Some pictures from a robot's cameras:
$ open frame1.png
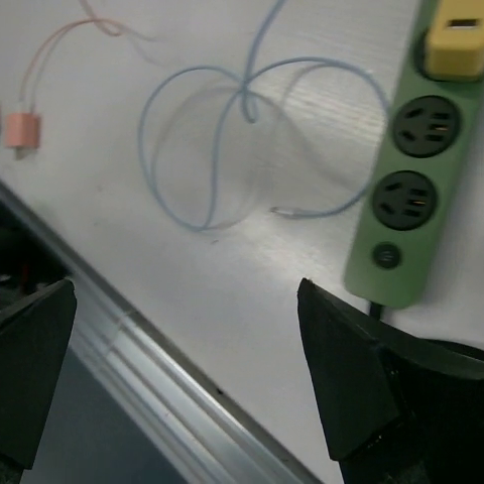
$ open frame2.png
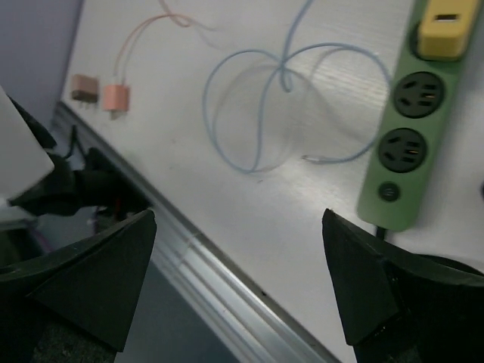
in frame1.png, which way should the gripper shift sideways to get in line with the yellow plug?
right
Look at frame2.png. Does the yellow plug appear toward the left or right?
right
